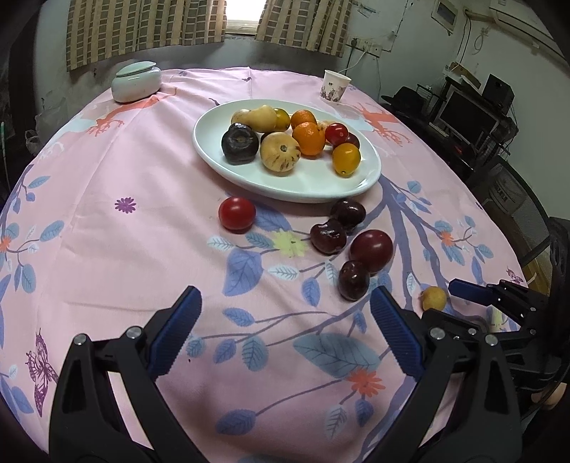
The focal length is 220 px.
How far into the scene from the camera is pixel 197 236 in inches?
7.17

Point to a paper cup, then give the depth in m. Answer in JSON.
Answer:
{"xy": [336, 86], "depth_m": 0.455}

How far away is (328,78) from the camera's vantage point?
449 millimetres

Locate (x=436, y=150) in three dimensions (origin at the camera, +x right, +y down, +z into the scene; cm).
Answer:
(79.8, -40.1, 90.2)

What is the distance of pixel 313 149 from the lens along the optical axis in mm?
273

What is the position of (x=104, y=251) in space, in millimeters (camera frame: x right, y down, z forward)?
(-164, 23, 147)

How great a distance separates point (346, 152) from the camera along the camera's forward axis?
0.256m

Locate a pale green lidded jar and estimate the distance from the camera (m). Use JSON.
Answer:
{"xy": [136, 81], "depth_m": 0.334}

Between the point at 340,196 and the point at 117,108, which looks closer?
the point at 340,196

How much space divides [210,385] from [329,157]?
0.984 feet

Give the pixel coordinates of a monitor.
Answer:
(467, 118)

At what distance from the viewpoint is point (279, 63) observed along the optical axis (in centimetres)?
96.5

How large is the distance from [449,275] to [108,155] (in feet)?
1.585

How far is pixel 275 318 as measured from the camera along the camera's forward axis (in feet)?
0.493

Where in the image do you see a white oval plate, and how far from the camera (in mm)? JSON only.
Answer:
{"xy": [306, 185], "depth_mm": 249}

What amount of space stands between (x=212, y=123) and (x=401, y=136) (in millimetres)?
416

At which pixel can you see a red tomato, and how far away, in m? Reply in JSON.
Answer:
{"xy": [237, 213], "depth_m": 0.181}

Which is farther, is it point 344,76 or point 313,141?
point 344,76

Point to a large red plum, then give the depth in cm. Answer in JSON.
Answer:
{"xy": [371, 246], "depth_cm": 17.7}

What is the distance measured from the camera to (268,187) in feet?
0.630

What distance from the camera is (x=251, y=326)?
143 millimetres

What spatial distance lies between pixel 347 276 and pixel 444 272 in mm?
154

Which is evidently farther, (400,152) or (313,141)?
(400,152)
